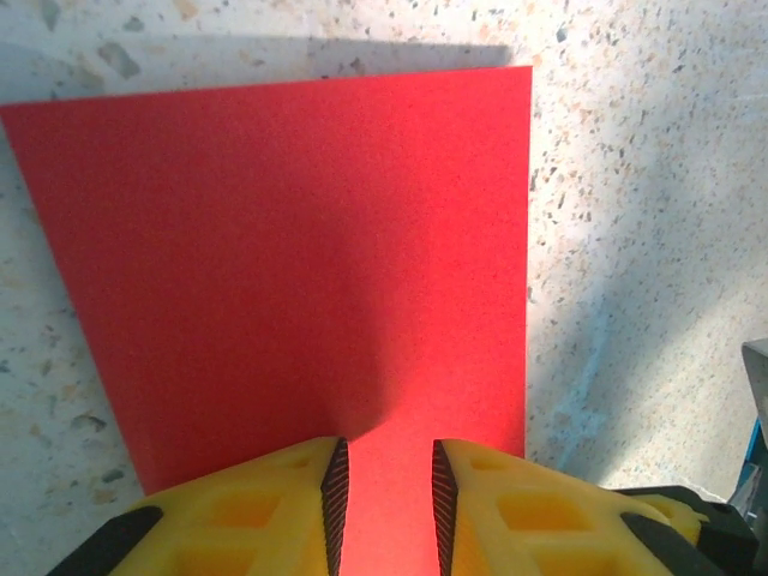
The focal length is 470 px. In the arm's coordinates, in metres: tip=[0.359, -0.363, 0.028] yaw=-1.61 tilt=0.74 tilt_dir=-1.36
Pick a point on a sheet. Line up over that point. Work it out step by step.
Sheet: pixel (289, 240)
Going straight down, the gripper lands at: (365, 440)
Offset right in the image ≈ -0.015 m
Offset up in the image ≈ 0.044 m
Image right, in the arm's axes = (cos(yaw), sin(yaw)) = (cos(-1.61), sin(-1.61)) = (-0.039, -0.999)
Image up, in the arm's axes = (-sin(yaw), cos(yaw)) = (0.999, -0.039)
Move = offset right · image right + offset up · image up = -0.015 · (-0.039, -0.999) + 0.044 · (0.999, -0.039) = (0.045, 0.013) m
Target = tip + move = (0.359, -0.363) + (0.045, 0.013) = (0.404, -0.350) m
Distance to move = √(0.045² + 0.013²) = 0.047 m
Lined up already (within 0.02 m)? 0.047 ≥ 0.02, so no
